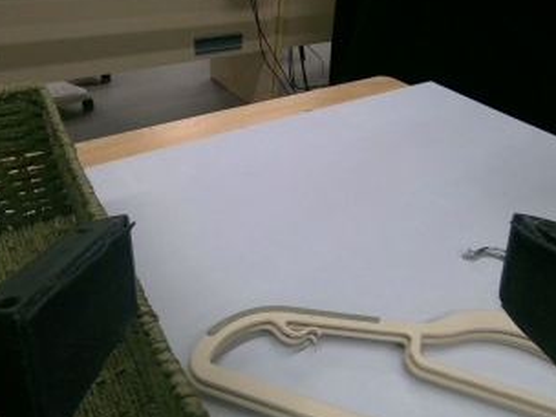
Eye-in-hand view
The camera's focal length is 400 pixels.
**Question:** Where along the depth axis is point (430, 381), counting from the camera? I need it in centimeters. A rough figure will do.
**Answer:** 26

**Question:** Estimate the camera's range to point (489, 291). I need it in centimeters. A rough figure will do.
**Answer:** 33

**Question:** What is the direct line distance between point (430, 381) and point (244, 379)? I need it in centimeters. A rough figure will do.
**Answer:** 12

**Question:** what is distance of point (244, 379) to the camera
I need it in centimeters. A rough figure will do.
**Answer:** 25

